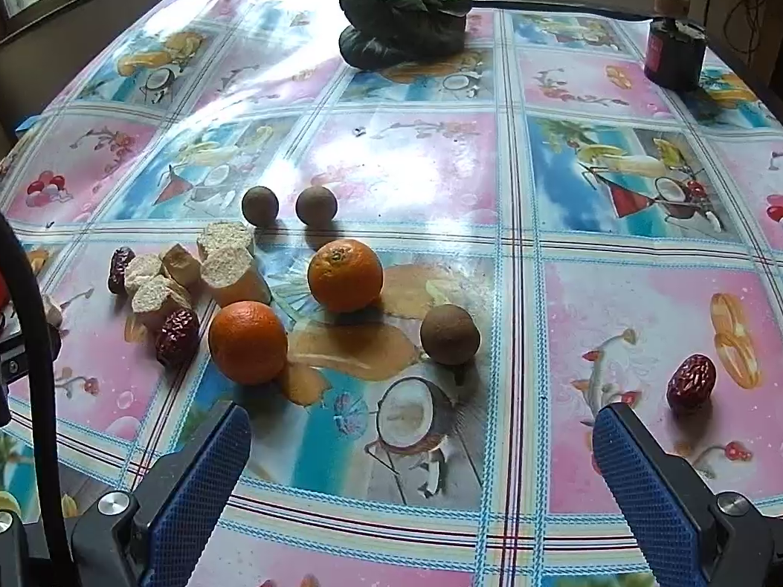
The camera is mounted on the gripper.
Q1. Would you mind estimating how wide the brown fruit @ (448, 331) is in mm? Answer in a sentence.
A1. My estimate is 25 millimeters.

